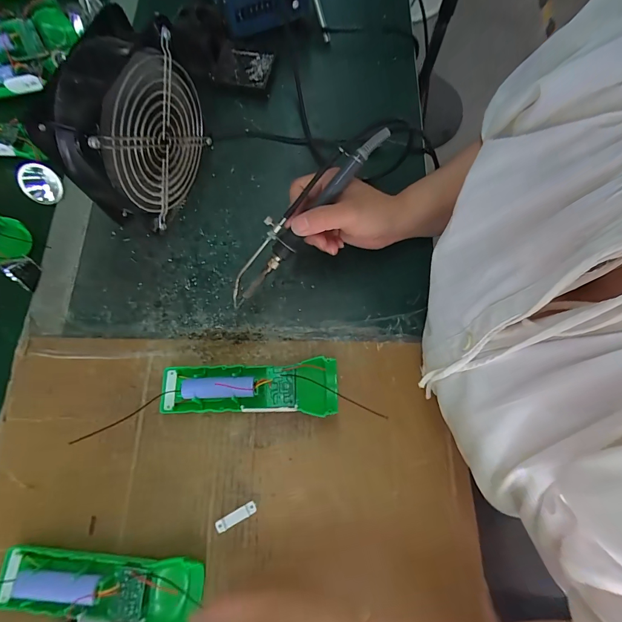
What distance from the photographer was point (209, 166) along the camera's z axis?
0.403m

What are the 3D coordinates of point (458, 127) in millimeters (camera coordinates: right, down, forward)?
(444, -549, 1044)

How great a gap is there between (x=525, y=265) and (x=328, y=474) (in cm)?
23.2

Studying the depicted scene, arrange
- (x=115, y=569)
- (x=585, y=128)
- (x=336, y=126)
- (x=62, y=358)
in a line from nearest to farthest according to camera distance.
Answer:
(x=585, y=128), (x=115, y=569), (x=62, y=358), (x=336, y=126)

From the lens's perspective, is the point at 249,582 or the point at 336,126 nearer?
the point at 249,582

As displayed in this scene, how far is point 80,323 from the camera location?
1.163ft

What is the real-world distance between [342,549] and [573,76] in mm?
361

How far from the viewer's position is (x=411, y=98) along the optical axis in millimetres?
517

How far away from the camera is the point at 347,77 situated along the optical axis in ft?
1.404

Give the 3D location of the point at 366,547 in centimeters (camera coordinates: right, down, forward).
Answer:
(4.6, 19.5, 28.7)

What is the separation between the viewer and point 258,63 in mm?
411

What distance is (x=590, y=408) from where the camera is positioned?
17.8 centimetres

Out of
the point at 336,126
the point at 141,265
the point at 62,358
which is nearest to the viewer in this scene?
the point at 62,358

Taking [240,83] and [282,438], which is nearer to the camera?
[282,438]

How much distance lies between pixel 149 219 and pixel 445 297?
306 mm

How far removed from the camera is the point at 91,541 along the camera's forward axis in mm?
296

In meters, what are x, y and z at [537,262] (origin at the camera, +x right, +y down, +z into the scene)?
(0.137, -0.029, 0.210)

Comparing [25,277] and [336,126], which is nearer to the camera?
[25,277]

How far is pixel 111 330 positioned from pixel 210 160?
219 millimetres

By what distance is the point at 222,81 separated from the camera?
407mm

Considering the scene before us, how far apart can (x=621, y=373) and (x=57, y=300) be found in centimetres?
45.3

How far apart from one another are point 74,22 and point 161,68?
218mm

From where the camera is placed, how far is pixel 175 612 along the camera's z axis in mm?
268
